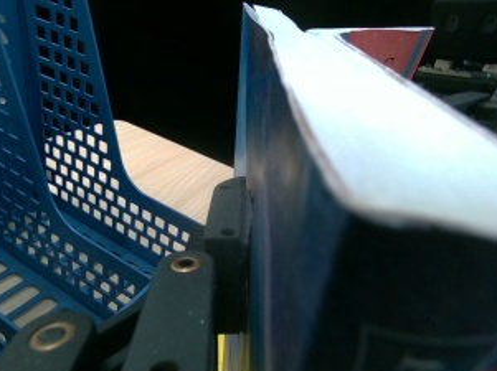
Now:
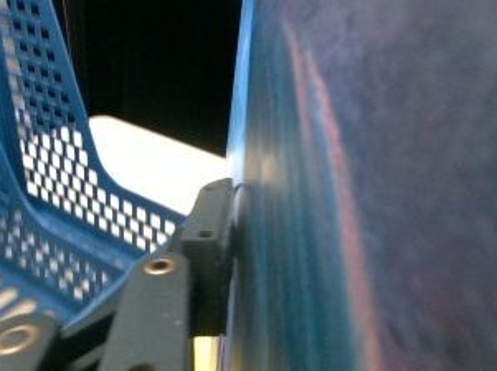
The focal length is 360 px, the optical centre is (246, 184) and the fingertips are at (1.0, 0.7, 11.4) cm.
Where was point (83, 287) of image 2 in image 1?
[103, 288]
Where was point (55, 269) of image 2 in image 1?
[76, 269]
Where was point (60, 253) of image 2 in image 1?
[82, 253]
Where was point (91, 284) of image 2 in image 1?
[111, 285]
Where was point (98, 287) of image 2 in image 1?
[117, 288]
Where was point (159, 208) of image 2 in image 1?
[177, 216]
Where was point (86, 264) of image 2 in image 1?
[106, 265]
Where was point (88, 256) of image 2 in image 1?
[108, 257]
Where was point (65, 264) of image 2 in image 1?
[86, 264]
